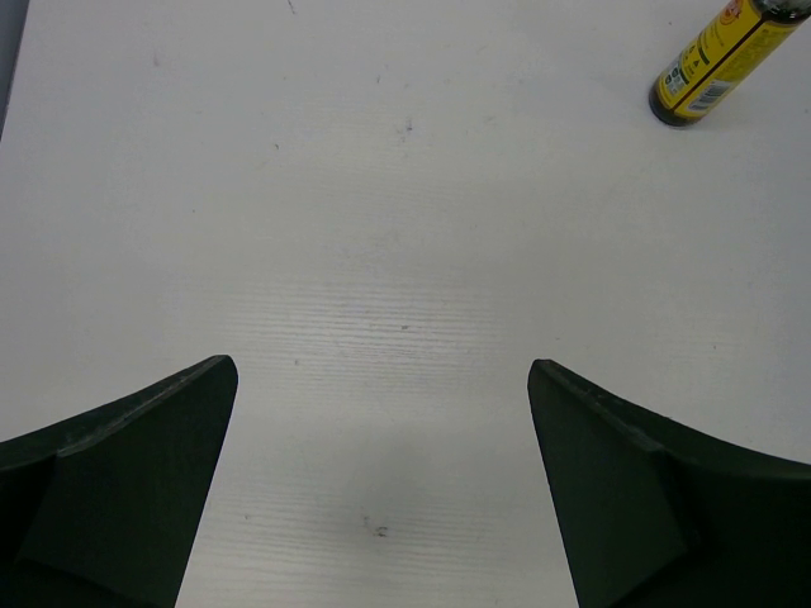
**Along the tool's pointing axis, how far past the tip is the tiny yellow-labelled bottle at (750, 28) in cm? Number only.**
21.5

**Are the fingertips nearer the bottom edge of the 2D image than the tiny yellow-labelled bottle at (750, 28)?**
yes

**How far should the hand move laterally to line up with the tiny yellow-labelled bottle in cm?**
20.0 right

